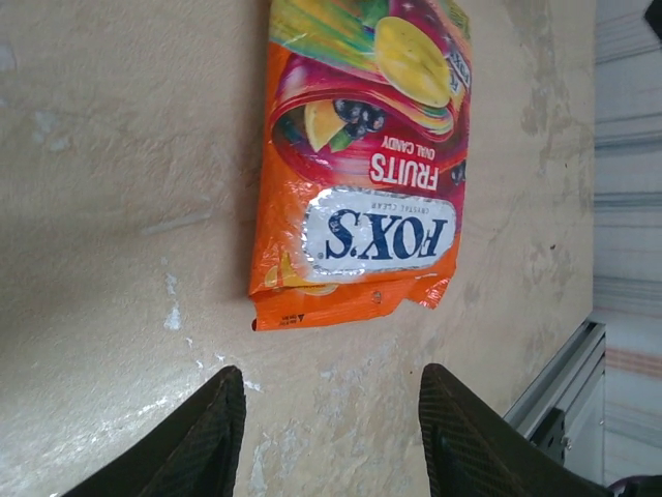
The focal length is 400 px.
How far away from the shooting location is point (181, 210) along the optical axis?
5.28 inches

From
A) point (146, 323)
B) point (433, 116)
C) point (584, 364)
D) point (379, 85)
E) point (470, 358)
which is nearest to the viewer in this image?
point (146, 323)

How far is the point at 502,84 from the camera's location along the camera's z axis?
0.29 m

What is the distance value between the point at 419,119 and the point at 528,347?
27.9cm

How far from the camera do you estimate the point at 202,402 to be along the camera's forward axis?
7.6cm

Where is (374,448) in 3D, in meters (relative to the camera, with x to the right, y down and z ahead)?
(0.026, 0.109, 0.215)

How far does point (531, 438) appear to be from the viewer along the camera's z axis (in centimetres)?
38.4

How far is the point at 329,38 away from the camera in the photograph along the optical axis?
142 mm

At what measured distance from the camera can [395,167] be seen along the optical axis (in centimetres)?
16.7

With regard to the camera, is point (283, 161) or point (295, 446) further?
point (295, 446)

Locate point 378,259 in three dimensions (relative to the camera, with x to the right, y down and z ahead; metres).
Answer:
(0.022, 0.006, 0.172)

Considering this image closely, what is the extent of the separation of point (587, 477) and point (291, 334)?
60.4cm

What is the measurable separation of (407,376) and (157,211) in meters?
0.17

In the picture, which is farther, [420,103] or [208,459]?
[420,103]

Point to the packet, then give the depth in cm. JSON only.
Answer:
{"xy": [362, 176], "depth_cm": 15.7}

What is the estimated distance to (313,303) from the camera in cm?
15.5

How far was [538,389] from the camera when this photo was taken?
392 millimetres

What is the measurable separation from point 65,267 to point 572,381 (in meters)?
0.53
